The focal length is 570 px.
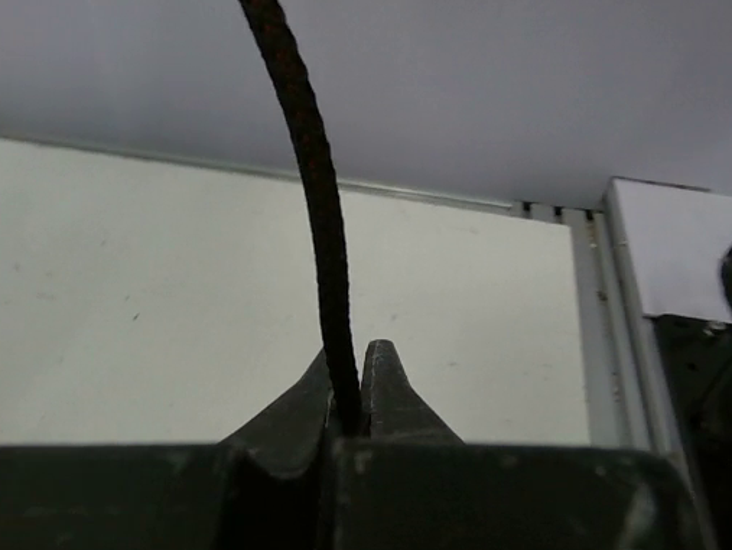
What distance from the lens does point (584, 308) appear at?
425 mm

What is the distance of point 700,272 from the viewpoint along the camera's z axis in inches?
17.64

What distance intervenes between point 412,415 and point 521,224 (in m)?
0.43

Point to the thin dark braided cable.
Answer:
(296, 124)

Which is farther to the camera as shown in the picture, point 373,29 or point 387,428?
point 373,29

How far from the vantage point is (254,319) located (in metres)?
0.40

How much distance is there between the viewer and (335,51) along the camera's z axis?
50.8 centimetres

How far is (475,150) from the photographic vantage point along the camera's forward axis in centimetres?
54.0

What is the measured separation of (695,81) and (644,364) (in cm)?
26.4

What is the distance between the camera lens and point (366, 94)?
20.71 inches

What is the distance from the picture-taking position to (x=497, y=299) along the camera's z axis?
0.42m

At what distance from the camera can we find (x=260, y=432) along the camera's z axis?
0.09 m

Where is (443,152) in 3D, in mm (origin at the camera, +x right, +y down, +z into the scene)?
(75, -118, 546)

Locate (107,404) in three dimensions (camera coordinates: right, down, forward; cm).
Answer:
(-15.3, 7.7, 33.8)

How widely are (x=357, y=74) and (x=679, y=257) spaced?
1.053 ft

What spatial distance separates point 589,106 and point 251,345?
14.22 inches

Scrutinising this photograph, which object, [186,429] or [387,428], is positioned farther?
[186,429]
